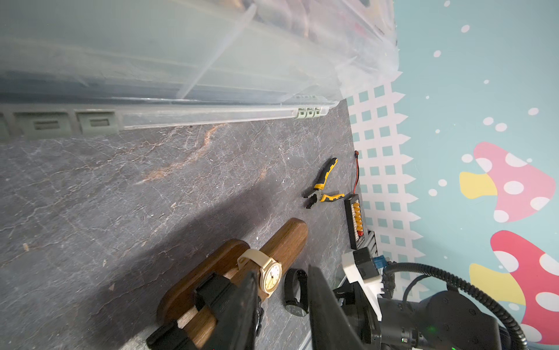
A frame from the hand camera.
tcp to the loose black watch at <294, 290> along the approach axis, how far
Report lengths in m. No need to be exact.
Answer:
0.16 m
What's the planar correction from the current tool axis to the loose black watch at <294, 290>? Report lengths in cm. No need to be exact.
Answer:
Right by 2 cm, then down by 26 cm
